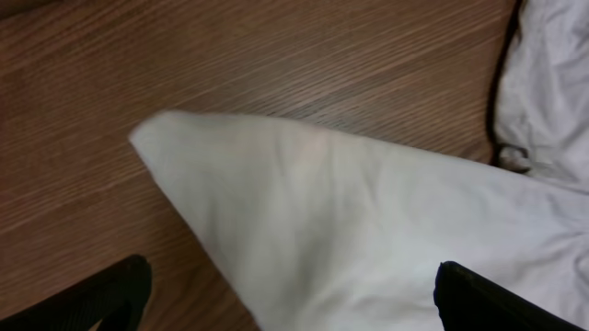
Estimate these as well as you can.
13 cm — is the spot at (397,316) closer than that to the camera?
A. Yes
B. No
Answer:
B.
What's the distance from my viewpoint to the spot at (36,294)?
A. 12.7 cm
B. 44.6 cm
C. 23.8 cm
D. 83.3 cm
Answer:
C.
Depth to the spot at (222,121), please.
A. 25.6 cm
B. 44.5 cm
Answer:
A.
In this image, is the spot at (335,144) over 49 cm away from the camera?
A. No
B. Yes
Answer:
A.
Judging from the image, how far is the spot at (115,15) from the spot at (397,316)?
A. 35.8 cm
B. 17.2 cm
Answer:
A.
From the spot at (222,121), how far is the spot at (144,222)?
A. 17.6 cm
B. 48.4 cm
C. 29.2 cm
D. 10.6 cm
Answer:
D.
